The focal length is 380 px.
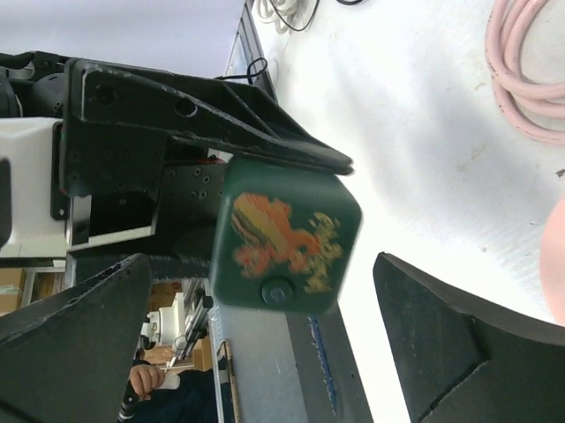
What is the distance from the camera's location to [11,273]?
234.8cm

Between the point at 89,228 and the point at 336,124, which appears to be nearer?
the point at 89,228

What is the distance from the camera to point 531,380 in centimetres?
6.4

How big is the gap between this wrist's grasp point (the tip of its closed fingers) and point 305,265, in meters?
0.020

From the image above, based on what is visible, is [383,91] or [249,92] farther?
[383,91]

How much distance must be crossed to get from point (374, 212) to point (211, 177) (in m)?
0.165

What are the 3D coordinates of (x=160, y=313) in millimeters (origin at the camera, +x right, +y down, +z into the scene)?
(-360, 300, 1102)

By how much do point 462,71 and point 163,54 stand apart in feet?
2.250

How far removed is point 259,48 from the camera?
2.104 feet

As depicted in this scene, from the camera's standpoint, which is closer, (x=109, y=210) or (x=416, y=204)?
(x=109, y=210)

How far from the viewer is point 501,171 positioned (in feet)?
0.754

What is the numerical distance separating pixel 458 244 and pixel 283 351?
31.5 cm

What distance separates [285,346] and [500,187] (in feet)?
1.153

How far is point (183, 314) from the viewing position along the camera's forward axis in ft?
3.612

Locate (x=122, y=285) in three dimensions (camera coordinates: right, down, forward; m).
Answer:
(-0.050, 0.023, 0.116)

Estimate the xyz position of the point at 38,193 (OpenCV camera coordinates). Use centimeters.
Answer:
(-11.6, -0.9, 17.5)

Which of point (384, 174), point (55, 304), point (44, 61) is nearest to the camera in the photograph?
point (55, 304)

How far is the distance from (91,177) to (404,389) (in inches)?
6.35

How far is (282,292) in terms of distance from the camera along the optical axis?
16.2cm

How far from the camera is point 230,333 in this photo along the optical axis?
2.377 ft

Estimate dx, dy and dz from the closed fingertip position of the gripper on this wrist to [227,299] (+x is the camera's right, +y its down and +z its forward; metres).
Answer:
(-0.017, 0.019, 0.015)

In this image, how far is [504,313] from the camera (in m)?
0.089

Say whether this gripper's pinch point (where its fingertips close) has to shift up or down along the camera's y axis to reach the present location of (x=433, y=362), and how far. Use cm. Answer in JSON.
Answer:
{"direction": "down", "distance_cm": 2.0}

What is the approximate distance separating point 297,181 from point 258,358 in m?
0.491

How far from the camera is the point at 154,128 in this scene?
169 millimetres

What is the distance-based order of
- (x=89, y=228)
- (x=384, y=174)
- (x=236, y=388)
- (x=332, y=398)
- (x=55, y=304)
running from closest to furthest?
(x=55, y=304)
(x=89, y=228)
(x=384, y=174)
(x=332, y=398)
(x=236, y=388)

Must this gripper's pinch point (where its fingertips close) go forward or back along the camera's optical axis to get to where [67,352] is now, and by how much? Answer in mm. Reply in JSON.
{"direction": "back", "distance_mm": 65}
